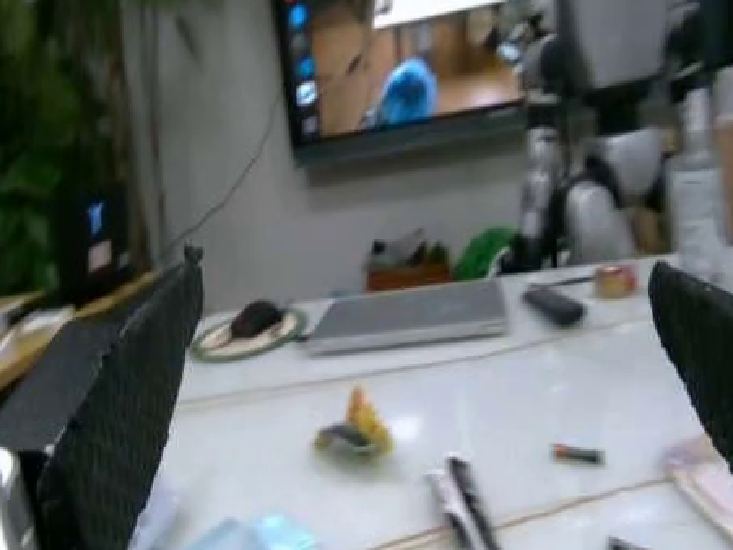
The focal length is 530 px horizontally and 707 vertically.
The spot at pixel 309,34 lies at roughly 98.0 in from the camera.
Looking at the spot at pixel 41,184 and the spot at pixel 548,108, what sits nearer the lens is the spot at pixel 548,108.
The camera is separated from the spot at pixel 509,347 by 28.5 in.
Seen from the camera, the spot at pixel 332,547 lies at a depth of 17.5 in.
